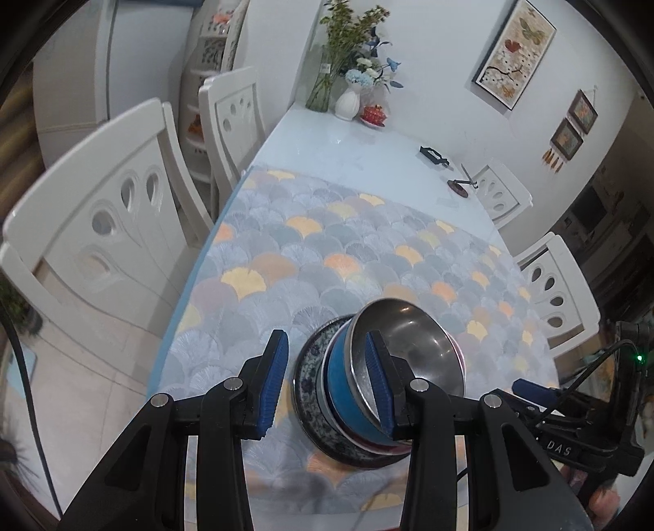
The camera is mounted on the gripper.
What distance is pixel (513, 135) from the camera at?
About 34 inches.
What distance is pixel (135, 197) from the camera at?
About 11 inches.
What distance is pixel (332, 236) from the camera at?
About 16 inches.
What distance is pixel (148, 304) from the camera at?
About 13 inches.
